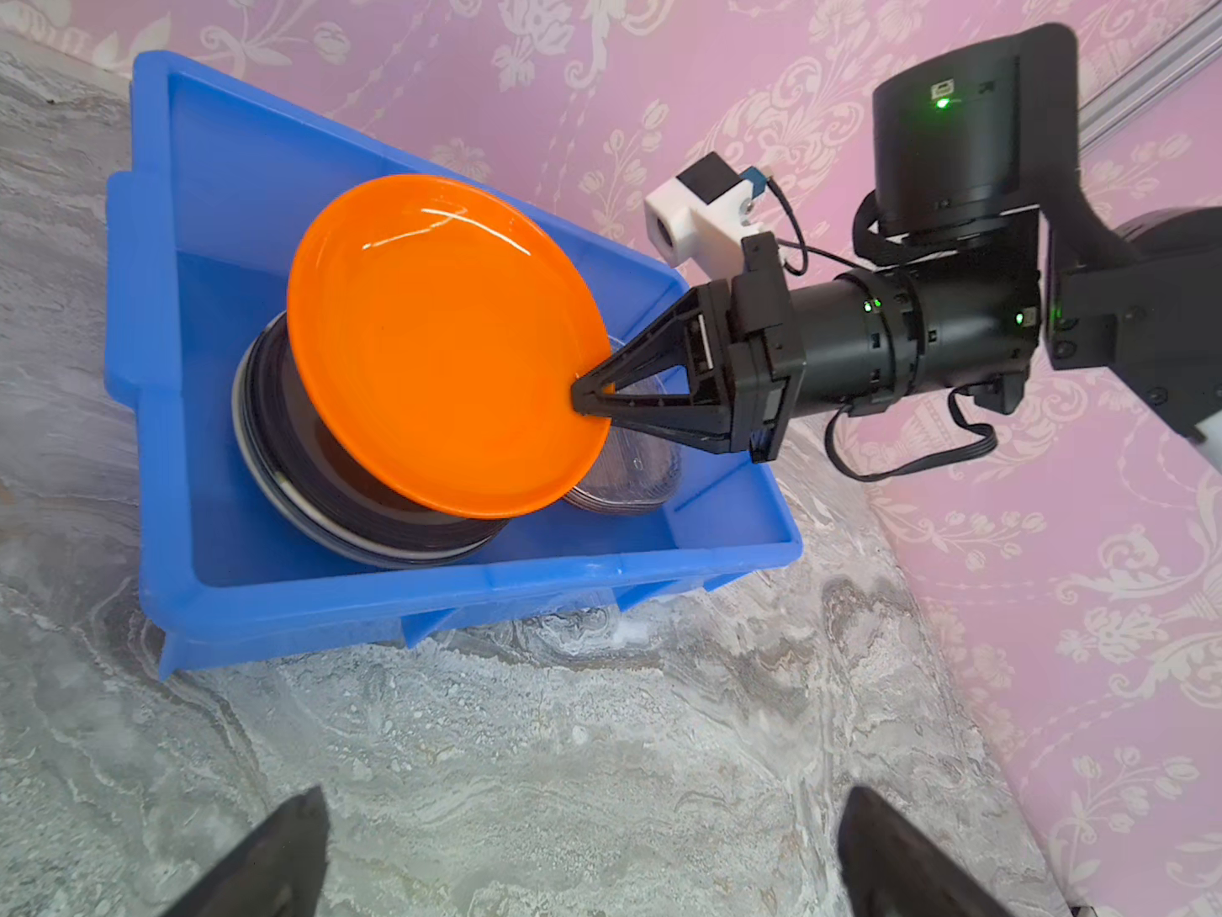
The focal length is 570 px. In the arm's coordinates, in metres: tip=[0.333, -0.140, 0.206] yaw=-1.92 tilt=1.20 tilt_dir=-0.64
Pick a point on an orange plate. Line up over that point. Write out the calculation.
Orange plate: pixel (447, 331)
Where the gripper would land: (286, 888)
Offset right in the picture ≈ -0.015 m (as if seen from straight overhead; perspective puts the point's pixel right of the landing spot)
Offset up in the picture ≈ 0.198 m
Picture right, in the arm's axes = (cos(yaw), sin(yaw)) = (cos(-1.92), sin(-1.92)) = (-0.342, -0.940)
Picture up, in the arm's axes = (-sin(yaw), cos(yaw)) = (0.940, -0.342)
Move = offset right · picture right + offset up · picture up = -0.015 · (-0.342, -0.940) + 0.198 · (0.940, -0.342) = (0.191, -0.054) m
Goal = tip + move = (0.333, -0.140) + (0.191, -0.054) = (0.524, -0.194) m
Length of the move = √(0.191² + (-0.054)²) = 0.198 m
Lined up before the move (within 0.02 m)? 0.198 ≥ 0.02, so no
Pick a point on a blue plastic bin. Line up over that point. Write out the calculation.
Blue plastic bin: pixel (245, 162)
Where the gripper would land: (286, 888)
Offset right in the picture ≈ -0.119 m
Offset up in the picture ≈ 0.273 m
Picture right, in the arm's axes = (cos(yaw), sin(yaw)) = (cos(-1.92), sin(-1.92)) = (-0.342, -0.940)
Picture up, in the arm's axes = (-sin(yaw), cos(yaw)) = (0.940, -0.342)
Move = offset right · picture right + offset up · picture up = -0.119 · (-0.342, -0.940) + 0.273 · (0.940, -0.342) = (0.297, 0.018) m
Goal = tip + move = (0.333, -0.140) + (0.297, 0.018) = (0.630, -0.122) m
Length of the move = √(0.297² + 0.018²) = 0.298 m
Lined up before the move (within 0.02 m)? 0.298 ≥ 0.02, so no
